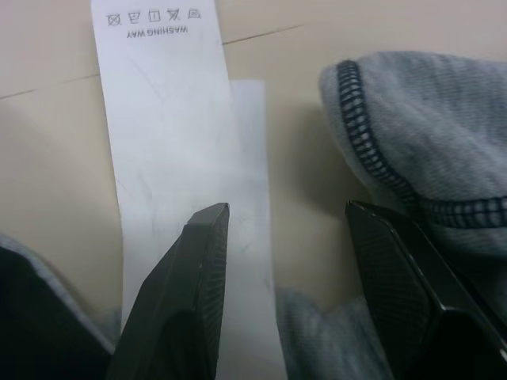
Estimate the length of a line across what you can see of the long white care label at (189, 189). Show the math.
True span ≈ 5.0 cm
Edges: (117, 196), (268, 182)
Span in the image = √((268 - 117)² + (196 - 182)²) = 152 px
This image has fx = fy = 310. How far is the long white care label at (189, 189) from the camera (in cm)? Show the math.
Depth = focal length × true span / span in the image = 310 × 5.0 / 152 = 10.2 cm
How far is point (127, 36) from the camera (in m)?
0.117
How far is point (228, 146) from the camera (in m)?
0.108
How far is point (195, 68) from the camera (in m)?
0.115
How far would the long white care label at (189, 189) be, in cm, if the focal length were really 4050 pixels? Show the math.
Depth = focal length × true span / span in the image = 4050 × 5.0 / 152 = 133.2 cm
